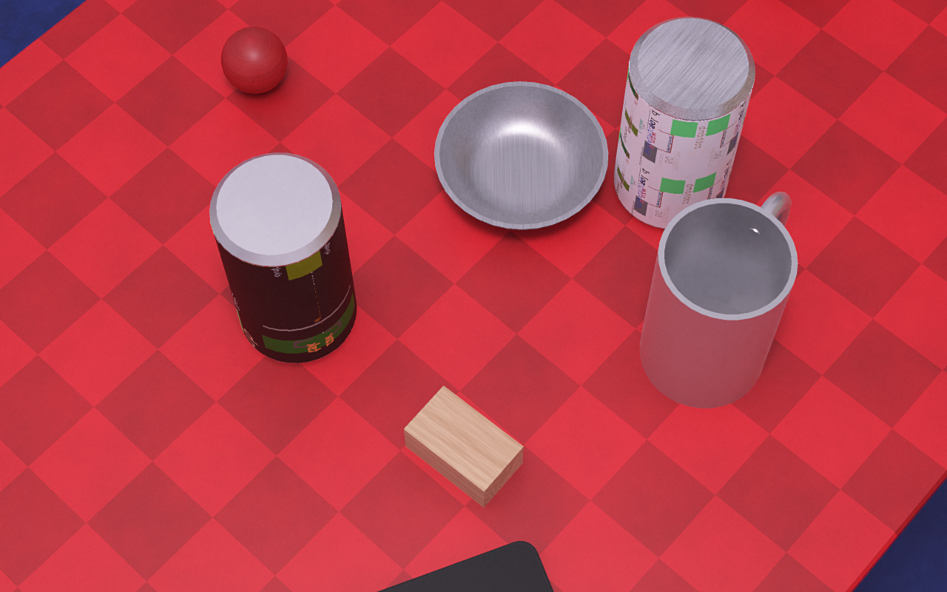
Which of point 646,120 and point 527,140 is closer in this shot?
point 646,120

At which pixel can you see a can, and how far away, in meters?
(285, 256), 0.794 meters

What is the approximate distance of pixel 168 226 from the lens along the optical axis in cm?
94.2

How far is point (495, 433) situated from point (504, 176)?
0.173m

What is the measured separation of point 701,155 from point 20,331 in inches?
15.44

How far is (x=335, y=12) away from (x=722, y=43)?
0.275m

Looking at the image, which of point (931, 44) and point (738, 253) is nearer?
point (738, 253)

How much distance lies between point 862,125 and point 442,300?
27.8 cm

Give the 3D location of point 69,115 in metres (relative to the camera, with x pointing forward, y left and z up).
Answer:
(0.977, 0.245, 0.109)

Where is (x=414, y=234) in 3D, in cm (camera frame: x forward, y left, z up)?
(93.8, 3.4, 3.5)

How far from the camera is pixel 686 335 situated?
81.9 cm

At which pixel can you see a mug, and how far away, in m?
(721, 278), 0.890 m

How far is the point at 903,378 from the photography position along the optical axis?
89.5 cm

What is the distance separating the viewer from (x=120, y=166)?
0.961 meters

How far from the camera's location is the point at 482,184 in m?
0.949

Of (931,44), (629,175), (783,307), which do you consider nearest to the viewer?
(783,307)

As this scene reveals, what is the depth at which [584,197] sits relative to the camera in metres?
0.927

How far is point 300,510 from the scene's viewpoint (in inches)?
33.90

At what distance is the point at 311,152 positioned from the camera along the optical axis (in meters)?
0.965
